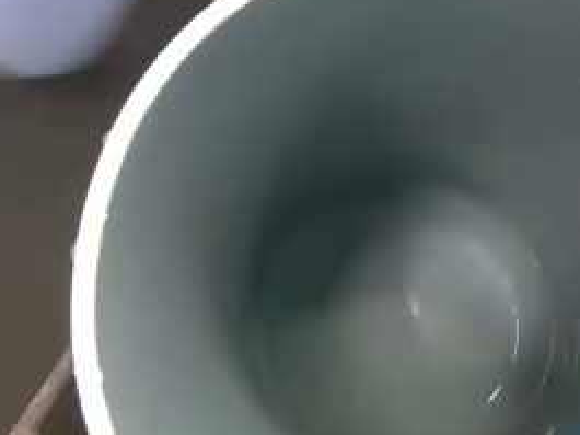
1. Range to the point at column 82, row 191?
About 27.4 cm
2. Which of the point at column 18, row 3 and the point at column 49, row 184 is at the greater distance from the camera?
The point at column 49, row 184
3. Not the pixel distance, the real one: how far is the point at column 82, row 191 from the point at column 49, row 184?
About 1.1 cm
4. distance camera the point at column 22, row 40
About 24.8 cm
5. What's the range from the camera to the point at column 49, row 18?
About 23.4 cm
